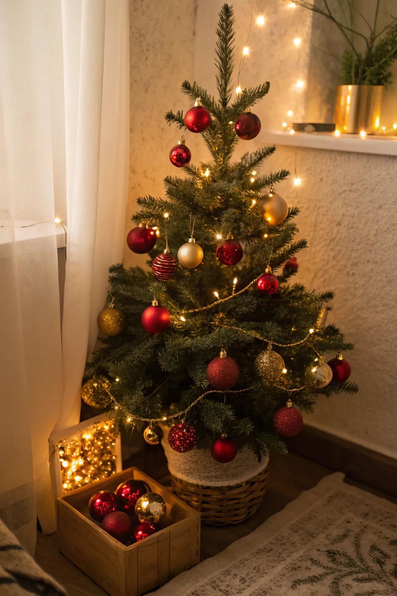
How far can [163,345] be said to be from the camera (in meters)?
1.45

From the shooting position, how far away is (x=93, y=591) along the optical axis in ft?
4.49

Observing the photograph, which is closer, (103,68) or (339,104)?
(103,68)

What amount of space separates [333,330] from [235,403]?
351 millimetres

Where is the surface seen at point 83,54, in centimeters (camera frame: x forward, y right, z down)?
(137, -27, -56)

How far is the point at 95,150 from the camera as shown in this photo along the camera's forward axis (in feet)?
4.65

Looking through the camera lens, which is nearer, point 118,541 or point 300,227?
point 118,541

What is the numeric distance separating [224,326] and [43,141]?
0.59 m

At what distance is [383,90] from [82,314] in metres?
1.11

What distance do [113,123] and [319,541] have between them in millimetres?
1207

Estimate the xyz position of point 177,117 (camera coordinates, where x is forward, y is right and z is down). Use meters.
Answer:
(1.39, -0.05, -0.42)

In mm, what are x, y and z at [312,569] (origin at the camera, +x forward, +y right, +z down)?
(1444, 279, 661)

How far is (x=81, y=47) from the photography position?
137cm

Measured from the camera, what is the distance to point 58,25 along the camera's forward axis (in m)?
1.46

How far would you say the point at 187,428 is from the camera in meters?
1.35

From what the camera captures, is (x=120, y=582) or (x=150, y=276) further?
(x=150, y=276)

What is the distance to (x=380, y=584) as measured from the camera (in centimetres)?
139

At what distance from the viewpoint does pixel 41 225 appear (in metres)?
1.39

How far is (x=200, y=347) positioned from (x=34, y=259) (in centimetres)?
44

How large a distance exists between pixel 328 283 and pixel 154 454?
789 mm

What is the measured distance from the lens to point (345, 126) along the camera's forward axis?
5.75 ft
